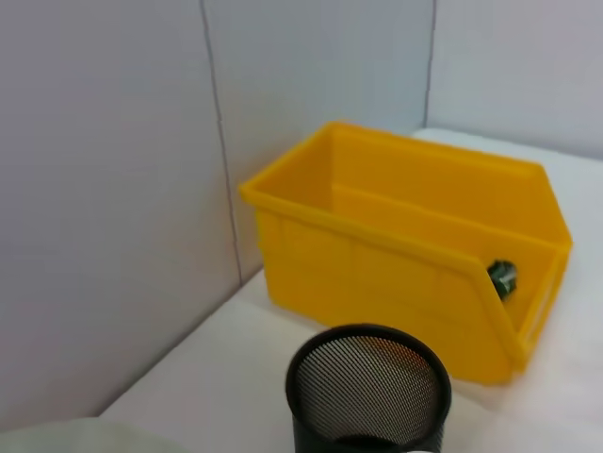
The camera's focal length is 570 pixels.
Question: Which is farther from the spot the photo was taken from, the surface at (79, 331) or the surface at (80, 86)?
Answer: surface at (79, 331)

Question: Find the distance between the surface at (473, 146) and the camera. In centimeters, please. Number only.
Answer: 75.9

Question: how far away is the light grey wall located at (112, 189) from the camera in this shot
In centimeters, please. Number only.
Answer: 36.9

Question: How far into the scene is the surface at (236, 118), counting from the camera (centimeters)? Number only.
Answer: 45.4

